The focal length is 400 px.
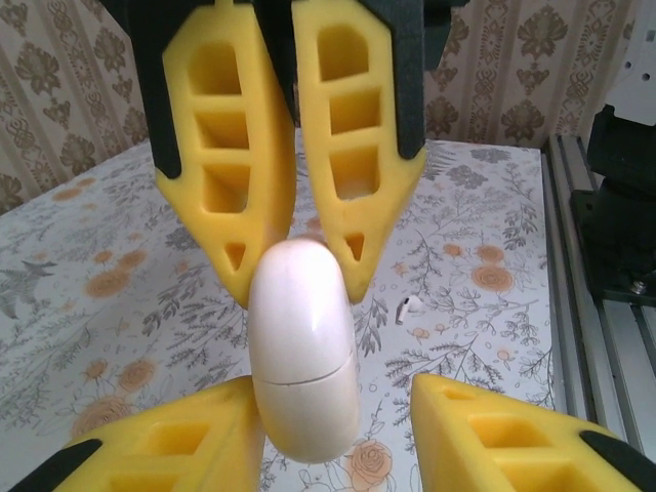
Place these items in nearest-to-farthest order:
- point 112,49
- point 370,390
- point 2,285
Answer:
point 370,390, point 2,285, point 112,49

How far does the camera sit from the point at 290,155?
0.347ft

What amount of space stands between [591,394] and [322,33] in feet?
1.08

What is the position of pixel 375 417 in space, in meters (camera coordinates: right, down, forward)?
(0.032, 0.122, 0.285)

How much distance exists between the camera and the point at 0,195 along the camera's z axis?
57.0cm

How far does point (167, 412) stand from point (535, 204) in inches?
20.69

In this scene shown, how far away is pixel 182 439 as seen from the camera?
6.9 cm

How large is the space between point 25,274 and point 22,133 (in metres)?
0.27

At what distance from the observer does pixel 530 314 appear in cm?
35.6

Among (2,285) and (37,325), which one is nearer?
(37,325)

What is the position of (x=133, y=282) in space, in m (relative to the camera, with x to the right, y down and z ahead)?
(-0.211, 0.038, 0.423)

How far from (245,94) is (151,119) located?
0.068ft

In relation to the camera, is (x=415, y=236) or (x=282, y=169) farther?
(x=415, y=236)

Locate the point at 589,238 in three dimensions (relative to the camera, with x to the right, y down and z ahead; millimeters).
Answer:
(277, -9, 424)

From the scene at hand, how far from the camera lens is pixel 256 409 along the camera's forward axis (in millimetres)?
82

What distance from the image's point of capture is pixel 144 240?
0.49m

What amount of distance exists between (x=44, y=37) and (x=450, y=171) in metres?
0.64

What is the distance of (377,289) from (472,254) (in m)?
0.12

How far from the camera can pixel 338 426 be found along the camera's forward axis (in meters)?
0.08

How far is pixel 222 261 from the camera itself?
8.9cm

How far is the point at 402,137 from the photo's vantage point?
0.08 m

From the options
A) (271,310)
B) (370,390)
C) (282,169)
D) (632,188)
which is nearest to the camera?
(271,310)

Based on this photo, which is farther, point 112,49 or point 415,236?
point 112,49
